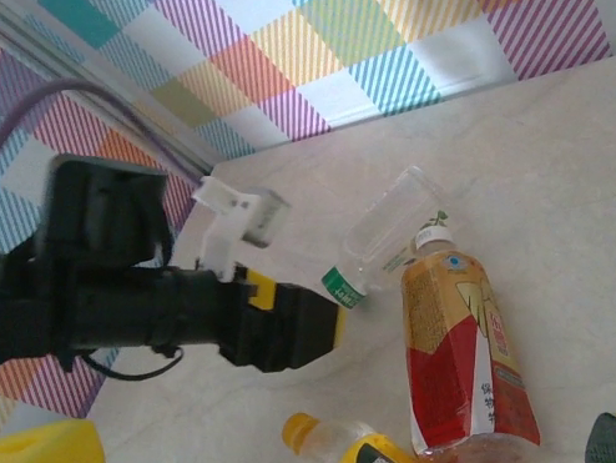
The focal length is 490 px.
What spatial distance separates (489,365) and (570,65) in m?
0.32

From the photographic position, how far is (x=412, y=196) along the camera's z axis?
0.41 metres

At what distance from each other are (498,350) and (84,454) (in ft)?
0.88

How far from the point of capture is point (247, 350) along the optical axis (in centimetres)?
35.2

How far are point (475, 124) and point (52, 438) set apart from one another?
0.48m

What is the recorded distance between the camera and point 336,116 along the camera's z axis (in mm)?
658

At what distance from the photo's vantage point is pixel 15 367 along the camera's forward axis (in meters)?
0.71

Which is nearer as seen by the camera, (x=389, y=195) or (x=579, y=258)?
(x=579, y=258)

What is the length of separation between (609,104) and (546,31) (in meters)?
0.09

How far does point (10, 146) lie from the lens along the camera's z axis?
2.405 feet

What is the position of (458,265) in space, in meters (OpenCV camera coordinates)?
(0.108, 0.024, 0.344)

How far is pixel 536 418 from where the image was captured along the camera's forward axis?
0.996 ft

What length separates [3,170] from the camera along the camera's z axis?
2.375ft

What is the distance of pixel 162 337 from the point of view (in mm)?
335

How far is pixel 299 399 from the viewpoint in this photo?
1.484 ft

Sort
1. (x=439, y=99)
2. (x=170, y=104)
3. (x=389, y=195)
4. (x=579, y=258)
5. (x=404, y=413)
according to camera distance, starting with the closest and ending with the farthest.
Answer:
(x=579, y=258) < (x=404, y=413) < (x=389, y=195) < (x=439, y=99) < (x=170, y=104)

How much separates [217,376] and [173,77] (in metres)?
0.43

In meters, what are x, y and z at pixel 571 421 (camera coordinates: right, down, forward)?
(0.165, 0.118, 0.289)

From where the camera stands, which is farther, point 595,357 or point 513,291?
point 513,291

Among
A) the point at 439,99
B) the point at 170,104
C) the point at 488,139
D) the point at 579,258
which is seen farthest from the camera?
the point at 170,104

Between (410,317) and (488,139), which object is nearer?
(410,317)

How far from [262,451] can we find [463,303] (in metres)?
0.25

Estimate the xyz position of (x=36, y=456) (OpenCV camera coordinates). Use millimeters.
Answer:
(-42, 35, 76)
